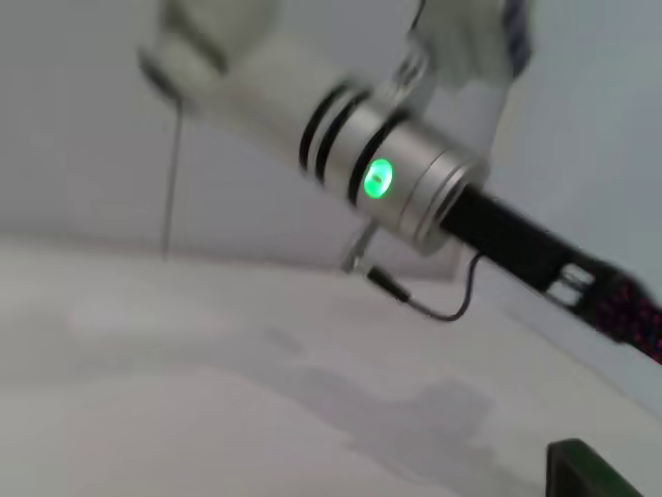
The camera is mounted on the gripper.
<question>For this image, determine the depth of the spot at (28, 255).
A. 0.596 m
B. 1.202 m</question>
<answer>A</answer>
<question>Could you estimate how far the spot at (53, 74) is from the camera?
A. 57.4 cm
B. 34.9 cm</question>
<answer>A</answer>
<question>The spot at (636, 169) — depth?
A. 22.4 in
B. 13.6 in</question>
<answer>A</answer>
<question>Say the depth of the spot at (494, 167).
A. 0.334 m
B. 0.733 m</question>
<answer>B</answer>
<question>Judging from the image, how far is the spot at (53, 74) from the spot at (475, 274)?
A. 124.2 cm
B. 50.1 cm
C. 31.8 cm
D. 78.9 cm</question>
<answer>B</answer>
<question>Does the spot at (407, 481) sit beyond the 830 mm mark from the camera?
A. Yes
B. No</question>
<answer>B</answer>
